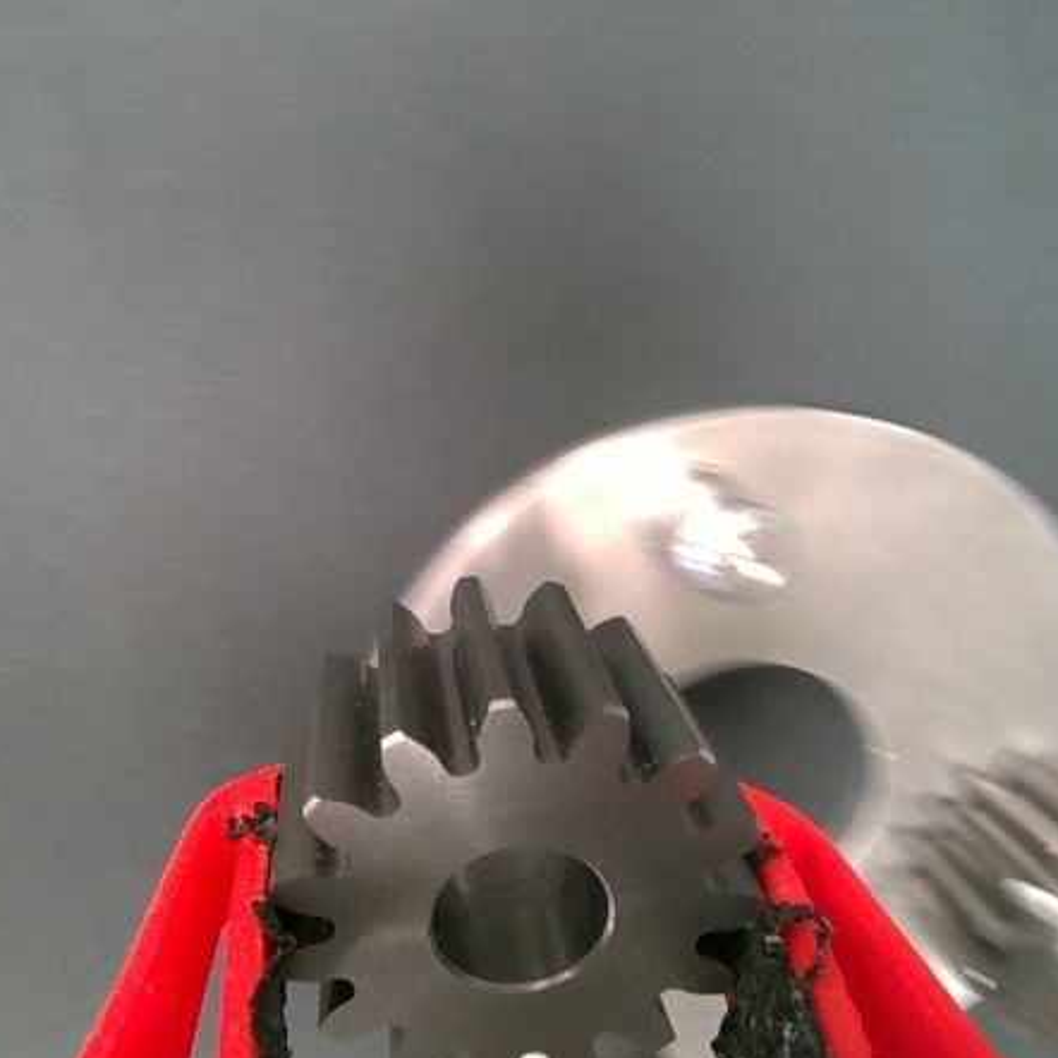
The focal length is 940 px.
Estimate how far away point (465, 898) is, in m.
0.085
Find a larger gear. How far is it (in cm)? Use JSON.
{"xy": [513, 841], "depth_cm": 7.5}
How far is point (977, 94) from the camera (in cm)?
14.2
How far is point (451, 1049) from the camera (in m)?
0.083
